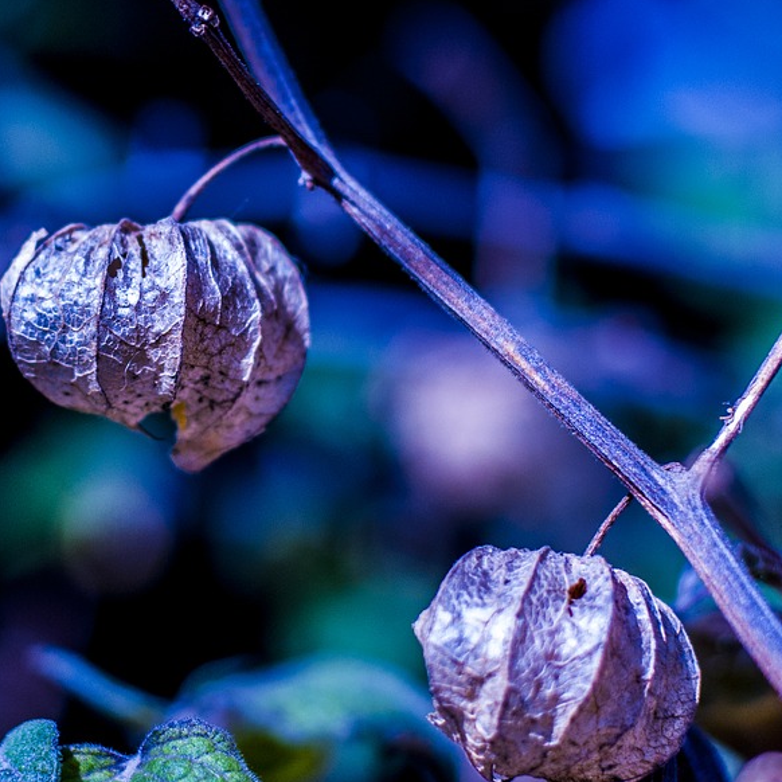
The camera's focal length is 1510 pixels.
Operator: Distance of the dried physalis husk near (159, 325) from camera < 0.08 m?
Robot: No.
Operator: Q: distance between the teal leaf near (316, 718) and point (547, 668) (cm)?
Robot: 5.3 cm.
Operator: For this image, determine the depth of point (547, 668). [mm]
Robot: 119 mm.
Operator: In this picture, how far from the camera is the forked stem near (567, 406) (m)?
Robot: 0.116 m.
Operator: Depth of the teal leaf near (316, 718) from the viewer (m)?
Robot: 0.167 m.
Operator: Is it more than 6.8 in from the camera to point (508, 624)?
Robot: No.
